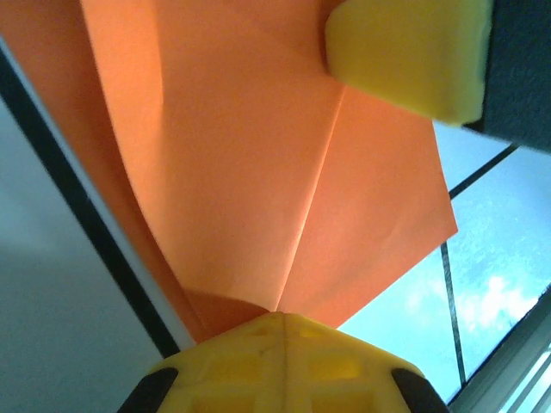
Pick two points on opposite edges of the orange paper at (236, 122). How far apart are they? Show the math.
Physical size ≈ 6.0 cm
Endpoints: (108, 203), (325, 67)
Size in the image = sqrt((325 - 108)^2 + (203 - 67)^2) = 256 px
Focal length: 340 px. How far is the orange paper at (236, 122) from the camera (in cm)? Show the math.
Depth = focal length * physical size / size in the image = 340 * 6.0 / 256 = 8.0 cm
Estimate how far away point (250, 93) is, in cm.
7.7
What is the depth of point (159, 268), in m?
0.074
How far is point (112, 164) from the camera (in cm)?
6.5
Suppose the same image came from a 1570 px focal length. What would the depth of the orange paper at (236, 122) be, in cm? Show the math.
Depth = focal length * physical size / size in the image = 1570 * 6.0 / 256 = 36.8 cm
